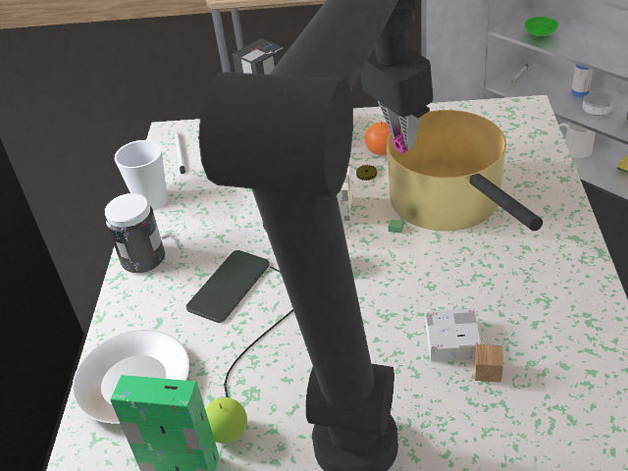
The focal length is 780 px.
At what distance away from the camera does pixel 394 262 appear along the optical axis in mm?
1281

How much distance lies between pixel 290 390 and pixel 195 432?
20.3 centimetres

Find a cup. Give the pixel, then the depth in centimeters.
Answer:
(144, 175), 137.7 centimeters

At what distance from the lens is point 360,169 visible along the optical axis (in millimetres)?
1465

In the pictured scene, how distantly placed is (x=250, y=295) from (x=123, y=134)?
1.78m

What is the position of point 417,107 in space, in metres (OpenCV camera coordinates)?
(0.136, -0.168, 1.030)

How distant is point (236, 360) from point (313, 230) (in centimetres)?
57.5

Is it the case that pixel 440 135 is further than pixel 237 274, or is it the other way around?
pixel 440 135

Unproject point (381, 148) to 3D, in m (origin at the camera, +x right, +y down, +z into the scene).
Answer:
(0.126, -0.163, 1.473)

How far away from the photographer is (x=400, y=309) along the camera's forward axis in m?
1.20

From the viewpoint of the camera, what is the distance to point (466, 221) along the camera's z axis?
4.317 feet

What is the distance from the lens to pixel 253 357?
3.797 ft

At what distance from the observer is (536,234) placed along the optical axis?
4.271 ft

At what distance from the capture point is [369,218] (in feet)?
4.50

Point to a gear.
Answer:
[366,172]

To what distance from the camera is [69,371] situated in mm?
2022

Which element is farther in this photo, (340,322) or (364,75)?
(364,75)

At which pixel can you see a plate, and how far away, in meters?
[126, 359], 1.172 meters

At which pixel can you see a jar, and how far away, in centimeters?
(134, 233), 125.4 centimeters

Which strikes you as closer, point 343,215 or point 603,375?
point 603,375

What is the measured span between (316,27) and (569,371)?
25.85 inches
